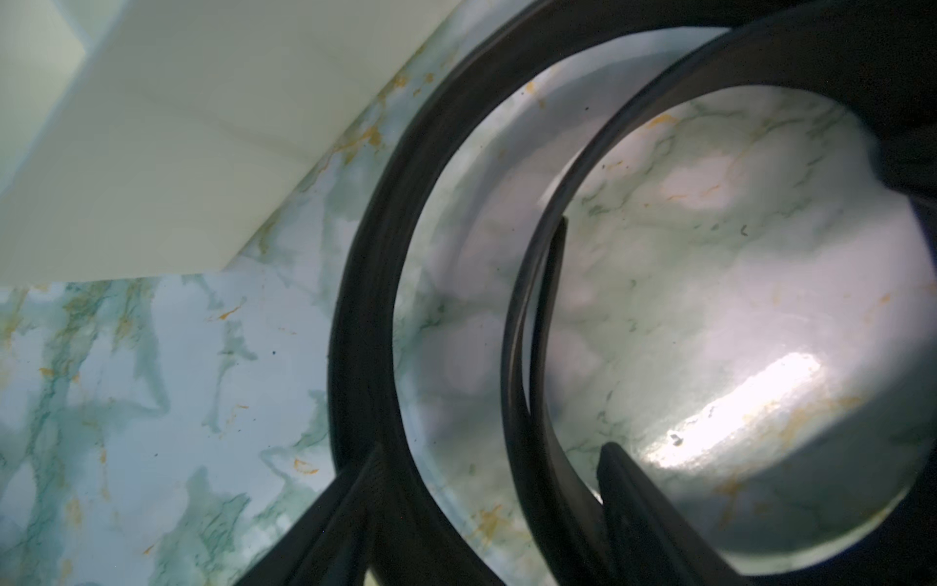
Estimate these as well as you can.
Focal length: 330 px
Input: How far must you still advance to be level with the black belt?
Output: 1.6 in.
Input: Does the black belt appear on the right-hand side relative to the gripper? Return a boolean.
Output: True
